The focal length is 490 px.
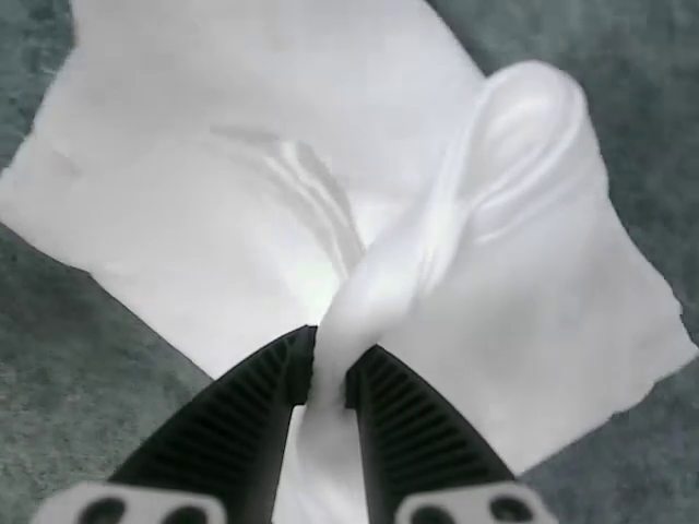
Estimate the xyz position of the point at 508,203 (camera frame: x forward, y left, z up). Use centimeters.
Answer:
(13.7, -4.1, 1.6)

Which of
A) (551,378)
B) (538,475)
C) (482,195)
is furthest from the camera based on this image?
(538,475)

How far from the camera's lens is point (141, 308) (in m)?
0.17

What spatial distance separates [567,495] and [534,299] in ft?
0.37

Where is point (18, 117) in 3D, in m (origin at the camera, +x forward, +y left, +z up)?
(0.152, 0.106, 0.045)

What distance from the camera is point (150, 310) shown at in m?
0.17

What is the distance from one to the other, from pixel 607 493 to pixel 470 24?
19.8 centimetres

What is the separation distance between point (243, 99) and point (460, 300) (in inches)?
3.53

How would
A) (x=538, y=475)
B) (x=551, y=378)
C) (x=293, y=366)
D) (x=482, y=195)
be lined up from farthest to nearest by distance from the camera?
(x=538, y=475) > (x=551, y=378) > (x=482, y=195) > (x=293, y=366)

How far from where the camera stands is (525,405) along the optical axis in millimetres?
166

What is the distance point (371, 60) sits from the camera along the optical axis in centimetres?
14.3

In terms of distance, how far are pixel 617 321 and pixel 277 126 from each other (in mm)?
125

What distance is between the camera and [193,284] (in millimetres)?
162

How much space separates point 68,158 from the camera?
15.7 centimetres

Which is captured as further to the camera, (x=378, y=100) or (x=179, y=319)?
(x=179, y=319)

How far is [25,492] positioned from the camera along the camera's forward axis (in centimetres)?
21.3

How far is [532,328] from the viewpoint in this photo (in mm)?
156

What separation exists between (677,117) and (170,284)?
0.17m

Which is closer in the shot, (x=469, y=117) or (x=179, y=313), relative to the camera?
(x=469, y=117)

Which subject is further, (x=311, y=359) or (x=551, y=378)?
(x=551, y=378)

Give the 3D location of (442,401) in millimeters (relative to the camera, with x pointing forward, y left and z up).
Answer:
(103, -17, -29)

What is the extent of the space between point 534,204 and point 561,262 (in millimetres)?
23

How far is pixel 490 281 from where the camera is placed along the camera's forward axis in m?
0.15
